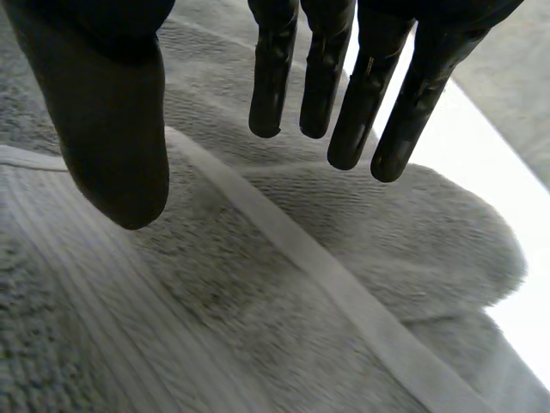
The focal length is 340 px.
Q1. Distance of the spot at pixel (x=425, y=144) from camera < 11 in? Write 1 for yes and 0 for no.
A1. 0

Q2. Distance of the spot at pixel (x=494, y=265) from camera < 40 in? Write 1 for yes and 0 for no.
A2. 1

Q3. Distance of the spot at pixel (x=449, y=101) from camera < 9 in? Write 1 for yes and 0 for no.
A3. 0

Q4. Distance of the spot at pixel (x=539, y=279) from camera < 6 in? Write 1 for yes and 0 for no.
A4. 0

